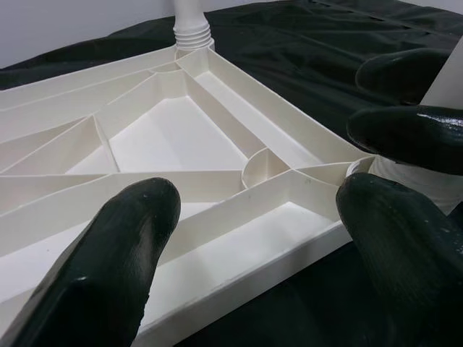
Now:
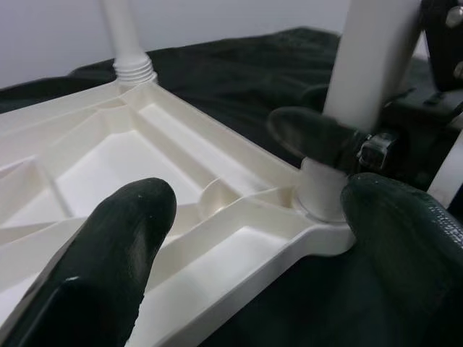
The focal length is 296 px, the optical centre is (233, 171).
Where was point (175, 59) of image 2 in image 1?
[234, 27]
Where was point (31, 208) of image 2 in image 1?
[86, 162]
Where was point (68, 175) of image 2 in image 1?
[122, 134]
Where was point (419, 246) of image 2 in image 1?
on the gripper
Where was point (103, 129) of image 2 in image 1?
[158, 93]
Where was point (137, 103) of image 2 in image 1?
[192, 69]
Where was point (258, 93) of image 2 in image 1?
[319, 64]
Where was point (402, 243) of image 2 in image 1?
on the gripper
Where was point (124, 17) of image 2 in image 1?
out of view
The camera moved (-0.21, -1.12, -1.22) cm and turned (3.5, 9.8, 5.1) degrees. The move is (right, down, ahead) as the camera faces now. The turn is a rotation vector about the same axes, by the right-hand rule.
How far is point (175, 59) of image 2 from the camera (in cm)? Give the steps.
Same point in image 1: (234, 27)
Lens distortion: small
Corrected for the turn = (234, 27) rotated by (-3.5, -9.8, -5.1) degrees = (172, 49)
Shift in y = 49 - 59 = -10 px
Pixels from centre = 49 - 171 = -122 px
Depth = (focal length * move down - pixels from centre * move ahead) / shift = (296 * (-1.12) - (-122) * (-1.22)) / (-10) = (-331.52 - 148.84) / (-10) = -480.36 / (-10) = 48.0 cm
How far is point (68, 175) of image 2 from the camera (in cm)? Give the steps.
Same point in image 1: (122, 134)
Lens distortion: small
Corrected for the turn = (122, 134) rotated by (-3.5, -9.8, -5.1) degrees = (58, 163)
Shift in y = 163 - 175 = -12 px
Pixels from centre = 163 - 171 = -8 px
Depth = (focal length * move down - pixels from centre * move ahead) / shift = (296 * (-1.12) - (-8) * (-1.22)) / (-12) = (-331.52 - 9.76) / (-12) = -341.28 / (-12) = 28.4 cm
